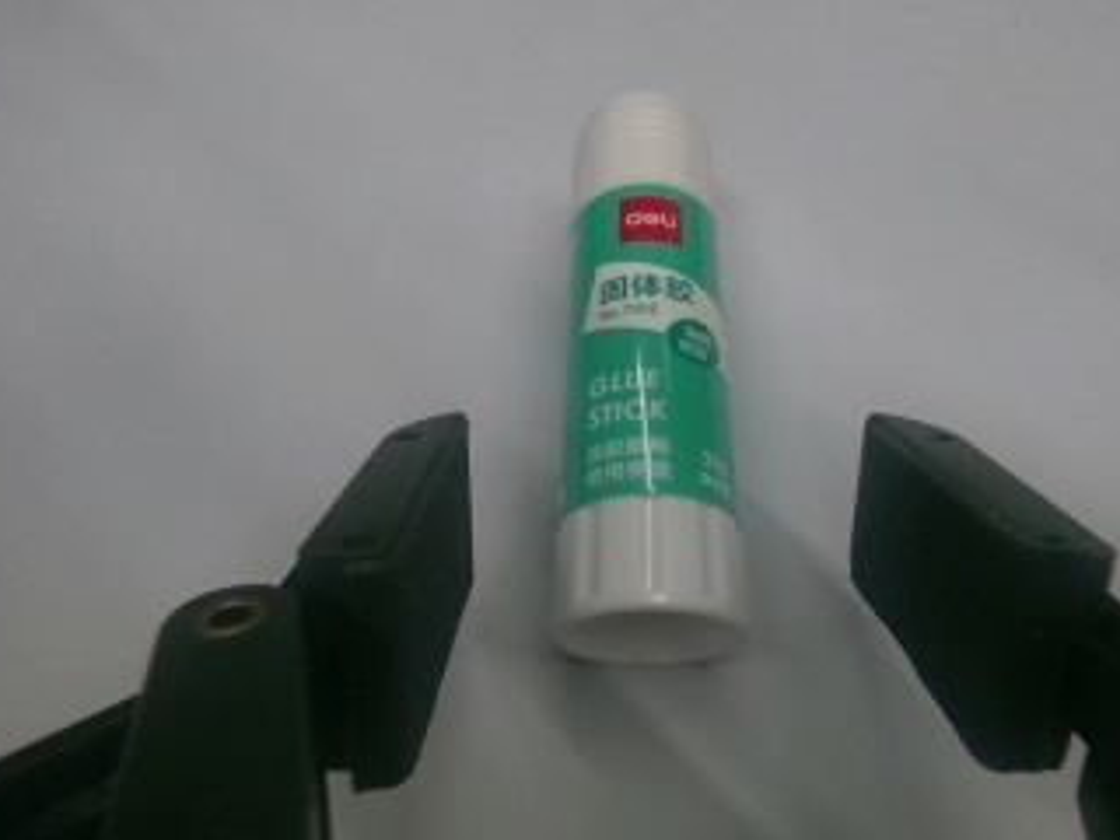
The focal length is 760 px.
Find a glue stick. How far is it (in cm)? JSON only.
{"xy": [649, 565], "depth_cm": 8.8}
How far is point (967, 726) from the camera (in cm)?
7.4
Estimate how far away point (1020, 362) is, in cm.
12.9
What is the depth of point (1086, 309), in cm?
13.5
